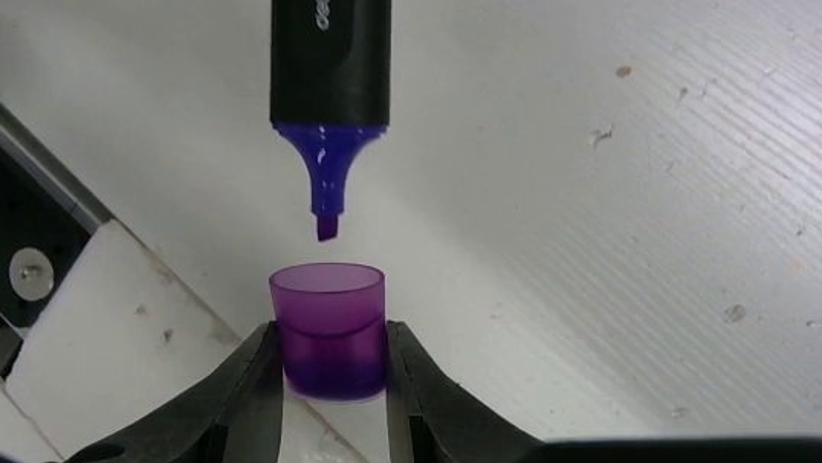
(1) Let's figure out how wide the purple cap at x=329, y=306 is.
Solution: 25 millimetres
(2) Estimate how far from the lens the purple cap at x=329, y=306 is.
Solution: 135 millimetres
